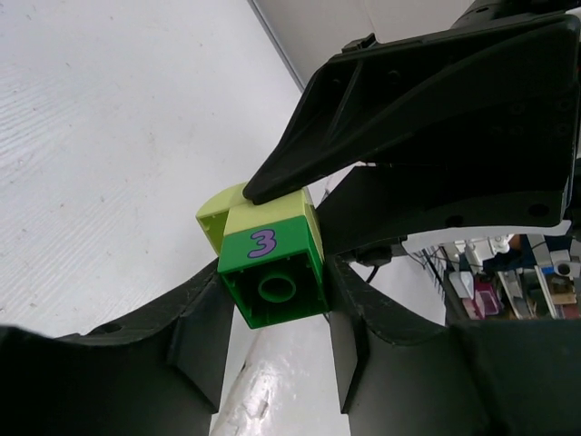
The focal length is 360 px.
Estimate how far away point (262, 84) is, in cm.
57.1
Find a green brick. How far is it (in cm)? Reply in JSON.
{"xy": [270, 274], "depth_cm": 12.1}
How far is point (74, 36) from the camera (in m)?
0.34
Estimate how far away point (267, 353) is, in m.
0.45
